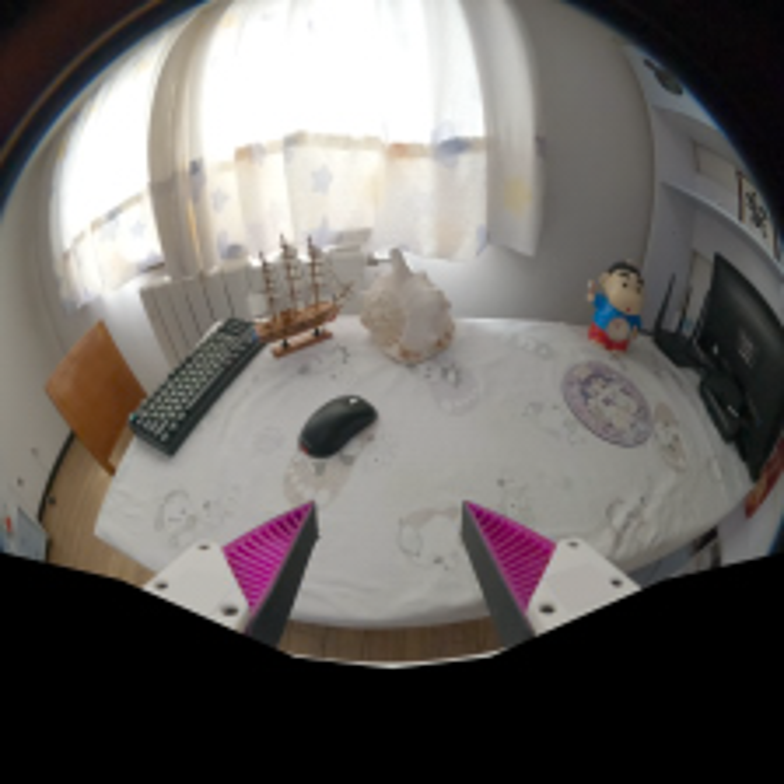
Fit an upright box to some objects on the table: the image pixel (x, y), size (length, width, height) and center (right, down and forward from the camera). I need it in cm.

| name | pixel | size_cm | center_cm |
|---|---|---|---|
| black computer mouse | [344, 418] | [11.7, 5.3, 3.1] | [-7.9, 5.1, 43.6] |

